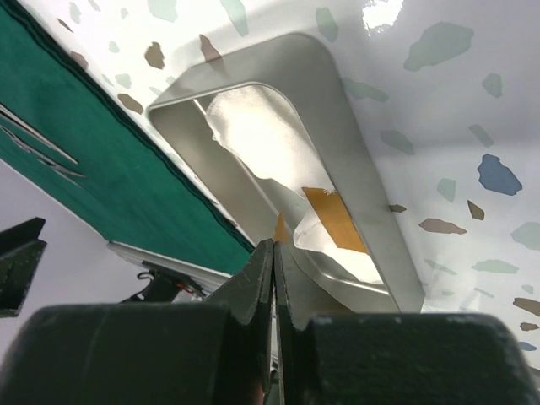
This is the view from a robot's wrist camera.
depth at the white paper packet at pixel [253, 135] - 159 mm
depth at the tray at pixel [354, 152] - 133 mm
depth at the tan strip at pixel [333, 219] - 189 mm
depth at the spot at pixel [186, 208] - 318 mm
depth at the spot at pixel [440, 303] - 222 mm
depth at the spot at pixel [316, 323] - 39 mm
